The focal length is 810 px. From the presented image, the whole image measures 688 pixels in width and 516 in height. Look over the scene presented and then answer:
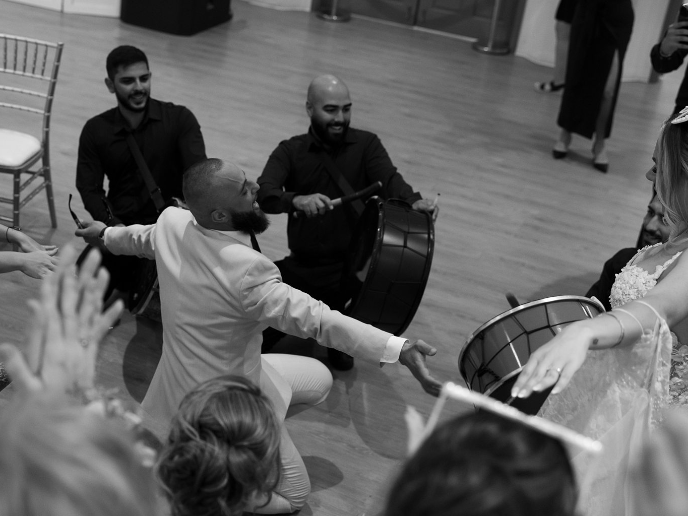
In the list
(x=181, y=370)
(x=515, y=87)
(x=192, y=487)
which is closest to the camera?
(x=192, y=487)

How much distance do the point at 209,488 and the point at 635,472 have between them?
0.90 m

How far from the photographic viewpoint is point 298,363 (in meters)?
2.96

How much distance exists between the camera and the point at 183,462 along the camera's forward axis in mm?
1555

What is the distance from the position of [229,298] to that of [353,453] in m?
0.96

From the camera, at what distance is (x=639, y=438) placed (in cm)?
176

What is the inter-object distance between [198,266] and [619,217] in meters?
3.60

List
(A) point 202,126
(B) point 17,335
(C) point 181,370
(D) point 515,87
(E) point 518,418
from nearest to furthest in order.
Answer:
(E) point 518,418
(C) point 181,370
(B) point 17,335
(A) point 202,126
(D) point 515,87

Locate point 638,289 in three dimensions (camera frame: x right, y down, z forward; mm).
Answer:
(782, 84, 2135)

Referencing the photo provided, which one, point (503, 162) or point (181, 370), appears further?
point (503, 162)

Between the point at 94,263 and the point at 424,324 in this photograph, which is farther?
the point at 424,324

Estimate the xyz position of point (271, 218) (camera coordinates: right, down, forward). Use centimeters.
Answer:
(-42, -23, 465)

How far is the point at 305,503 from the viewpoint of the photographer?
9.11 feet

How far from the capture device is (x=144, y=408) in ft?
8.79

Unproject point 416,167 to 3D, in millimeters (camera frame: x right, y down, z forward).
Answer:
(500, -624, 5565)

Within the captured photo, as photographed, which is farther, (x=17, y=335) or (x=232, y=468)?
(x=17, y=335)

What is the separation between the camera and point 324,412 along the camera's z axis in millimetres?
3243

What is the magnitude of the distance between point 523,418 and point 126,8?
770cm

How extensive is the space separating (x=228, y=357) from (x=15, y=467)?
1675 millimetres

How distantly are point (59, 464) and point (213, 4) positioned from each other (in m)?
7.82

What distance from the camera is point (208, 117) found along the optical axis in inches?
233

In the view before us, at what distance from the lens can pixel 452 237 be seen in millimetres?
4735

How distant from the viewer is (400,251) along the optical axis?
117 inches
